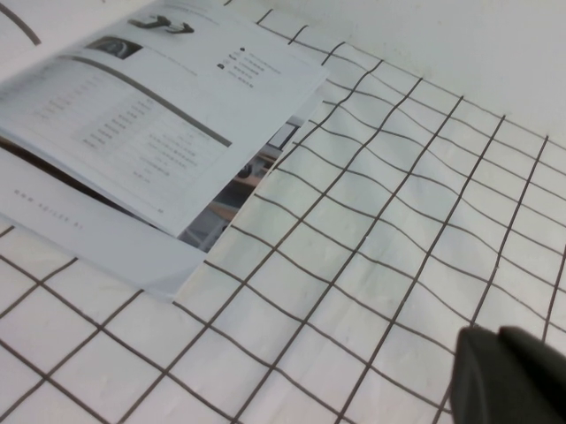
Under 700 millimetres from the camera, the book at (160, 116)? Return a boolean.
True
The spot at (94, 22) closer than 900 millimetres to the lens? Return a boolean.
True
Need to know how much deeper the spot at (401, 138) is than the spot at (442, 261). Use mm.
I'd say 96 millimetres.
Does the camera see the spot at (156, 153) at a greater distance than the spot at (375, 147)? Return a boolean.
False
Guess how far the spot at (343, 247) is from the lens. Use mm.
About 399 millimetres.
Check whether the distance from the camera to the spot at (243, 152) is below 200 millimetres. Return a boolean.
False
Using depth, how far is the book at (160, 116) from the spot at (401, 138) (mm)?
It's about 222 millimetres.
